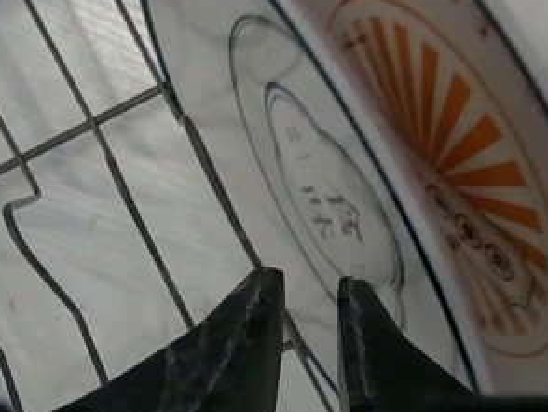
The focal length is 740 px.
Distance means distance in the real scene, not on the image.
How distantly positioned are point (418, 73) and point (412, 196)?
0.207ft

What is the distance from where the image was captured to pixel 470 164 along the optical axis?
0.174 meters

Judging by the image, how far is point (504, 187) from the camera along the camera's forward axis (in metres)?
0.165

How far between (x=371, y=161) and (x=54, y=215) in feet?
0.689

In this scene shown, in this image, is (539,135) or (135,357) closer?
(539,135)

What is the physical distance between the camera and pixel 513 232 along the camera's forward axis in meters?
0.172

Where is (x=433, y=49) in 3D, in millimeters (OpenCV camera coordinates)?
(36, -35, 160)

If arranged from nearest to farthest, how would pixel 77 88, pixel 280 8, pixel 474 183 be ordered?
pixel 280 8, pixel 474 183, pixel 77 88

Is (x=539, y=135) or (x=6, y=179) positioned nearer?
(x=539, y=135)

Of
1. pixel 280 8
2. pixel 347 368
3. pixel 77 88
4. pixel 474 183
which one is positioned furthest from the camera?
pixel 77 88

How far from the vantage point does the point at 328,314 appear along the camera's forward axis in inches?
11.46

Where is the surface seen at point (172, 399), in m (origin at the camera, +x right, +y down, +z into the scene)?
(-0.011, 0.021, 0.082)

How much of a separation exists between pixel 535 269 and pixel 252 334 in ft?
0.291

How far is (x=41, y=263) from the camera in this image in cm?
30.3

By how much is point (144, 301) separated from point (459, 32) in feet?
0.638

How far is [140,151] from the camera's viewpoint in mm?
292

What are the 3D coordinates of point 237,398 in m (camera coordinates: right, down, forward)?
(-0.004, 0.024, 0.090)

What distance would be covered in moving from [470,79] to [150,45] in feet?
0.534

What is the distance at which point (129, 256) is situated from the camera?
0.981ft

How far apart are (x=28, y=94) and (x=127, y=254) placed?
0.074 metres

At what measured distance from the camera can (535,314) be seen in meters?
0.176

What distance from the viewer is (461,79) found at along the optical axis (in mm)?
157

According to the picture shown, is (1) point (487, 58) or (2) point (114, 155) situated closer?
(1) point (487, 58)
